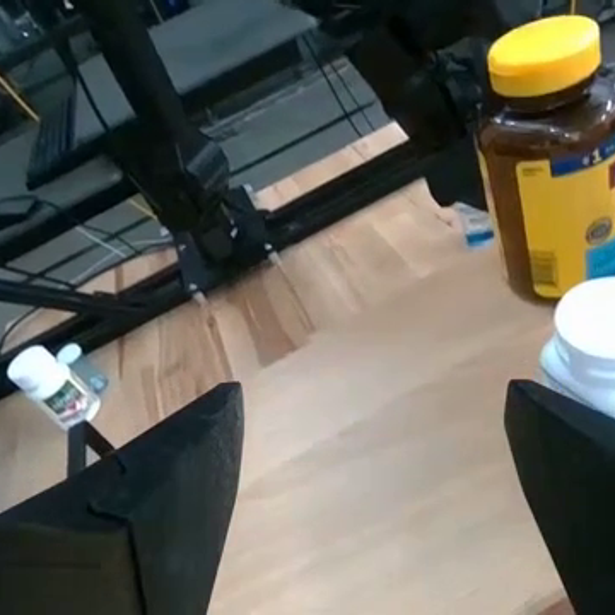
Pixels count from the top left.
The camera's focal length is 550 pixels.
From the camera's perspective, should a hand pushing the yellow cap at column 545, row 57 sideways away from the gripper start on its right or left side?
left
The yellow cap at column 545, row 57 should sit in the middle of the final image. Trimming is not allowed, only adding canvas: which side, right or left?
right
